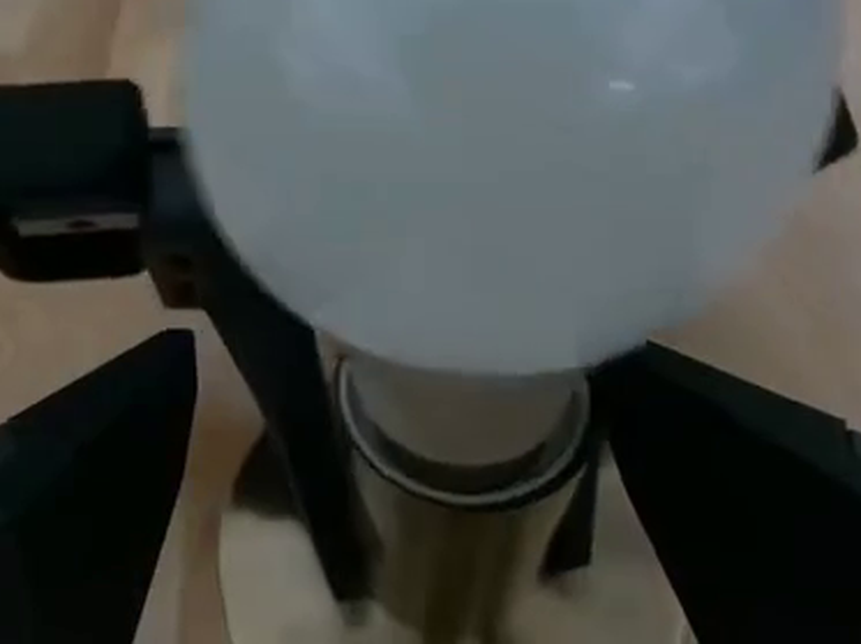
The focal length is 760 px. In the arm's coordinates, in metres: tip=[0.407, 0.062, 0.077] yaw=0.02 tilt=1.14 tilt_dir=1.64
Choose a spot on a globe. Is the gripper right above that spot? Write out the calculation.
Globe: pixel (502, 88)
Going straight down, the gripper lands at: (404, 578)
Error right in the picture ≈ 0.009 m
Error up in the picture ≈ -0.016 m, after correcting for the viewing angle (in raw pixels, the point is above the landing spot)
Picture right, in the arm's axes = (cos(yaw), sin(yaw)) = (cos(0.02), sin(0.02)) = (1.000, 0.020)
Picture up, in the arm's axes = (-sin(yaw), cos(yaw)) = (-0.020, 1.000)
Move = error right * picture right + error up * picture up = 0.009 * (1.000, 0.020) + (-0.016) * (-0.020, 1.000) = (0.009, -0.016) m
Target = tip + move = (0.407, 0.062) + (0.009, -0.016) = (0.416, 0.046) m
Length of the move = sqrt(0.009^2 + (-0.016)^2) = 0.018 m
Lined up (within 0.02 m)? 0.018 < 0.02, so yes
